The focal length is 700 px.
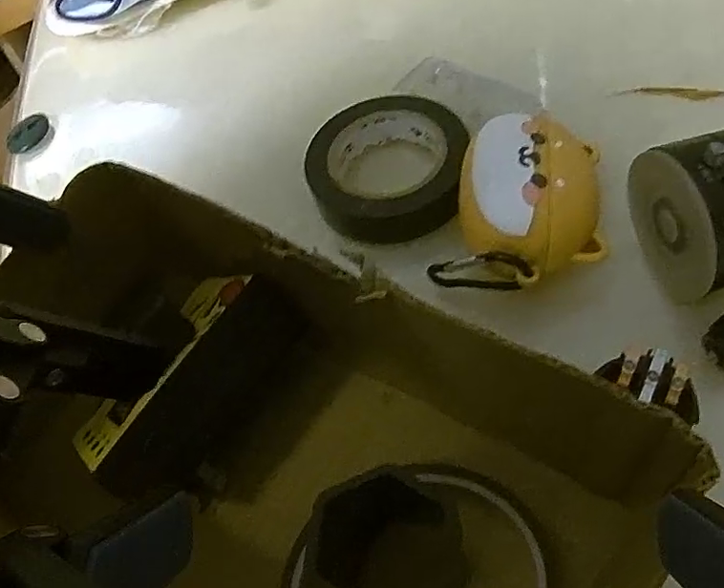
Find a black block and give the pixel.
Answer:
(209, 394)

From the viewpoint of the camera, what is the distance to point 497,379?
0.20 meters

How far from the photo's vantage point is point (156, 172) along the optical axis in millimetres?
357

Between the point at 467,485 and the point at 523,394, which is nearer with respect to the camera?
the point at 523,394

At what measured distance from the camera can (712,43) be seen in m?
0.33

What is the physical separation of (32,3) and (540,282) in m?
0.71

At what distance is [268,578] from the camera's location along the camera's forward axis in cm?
23.1

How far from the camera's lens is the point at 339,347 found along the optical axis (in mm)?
256

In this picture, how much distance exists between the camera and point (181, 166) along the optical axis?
355mm

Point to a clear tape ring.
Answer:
[534, 576]

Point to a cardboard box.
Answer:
(486, 346)

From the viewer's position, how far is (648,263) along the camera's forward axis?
10.72 inches

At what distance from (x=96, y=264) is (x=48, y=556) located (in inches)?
8.04

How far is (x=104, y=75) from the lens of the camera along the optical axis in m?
0.41

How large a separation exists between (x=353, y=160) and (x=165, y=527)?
241mm

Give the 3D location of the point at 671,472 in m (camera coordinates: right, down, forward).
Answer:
(0.082, 0.048, 0.175)

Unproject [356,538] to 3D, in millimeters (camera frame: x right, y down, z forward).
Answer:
(-2, 68, 193)

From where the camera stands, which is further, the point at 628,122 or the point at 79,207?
the point at 628,122

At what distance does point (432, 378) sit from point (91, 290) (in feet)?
0.46

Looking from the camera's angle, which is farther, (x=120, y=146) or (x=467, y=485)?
(x=120, y=146)
